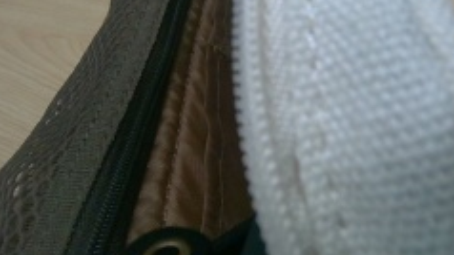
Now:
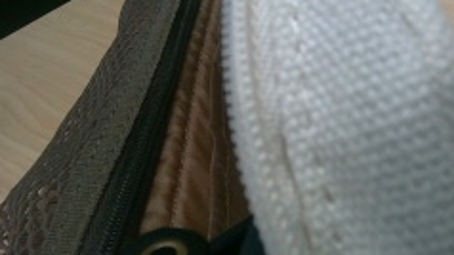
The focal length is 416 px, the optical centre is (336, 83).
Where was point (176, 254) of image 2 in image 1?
on the gripper
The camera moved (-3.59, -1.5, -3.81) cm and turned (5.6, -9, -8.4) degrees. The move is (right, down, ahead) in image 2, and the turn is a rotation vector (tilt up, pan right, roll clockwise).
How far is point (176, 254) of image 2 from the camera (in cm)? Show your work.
Same point in image 1: it moves with the camera, so can't triangulate
Depth ≈ 6.4 cm
